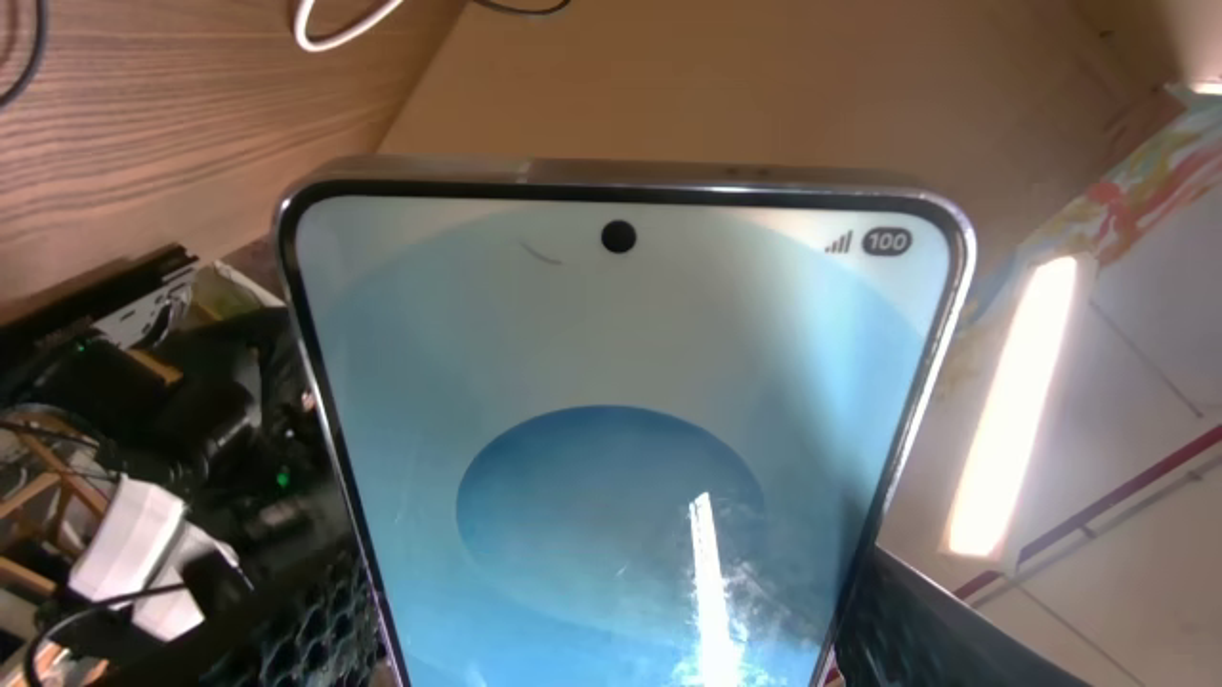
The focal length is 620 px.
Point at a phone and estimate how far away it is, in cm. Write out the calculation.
Pixel: (621, 344)
Edge pixels: (325, 421), (913, 428)
Span in pixels = sqrt((913 - 325)^2 + (428 - 421)^2) = 588 px
Actual span: about 6.9 cm
Depth = focal length * actual span / span in pixels = 620 * 6.9 / 588 = 7.3 cm
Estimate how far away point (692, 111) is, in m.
0.813
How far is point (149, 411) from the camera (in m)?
0.442
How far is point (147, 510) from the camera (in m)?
0.468
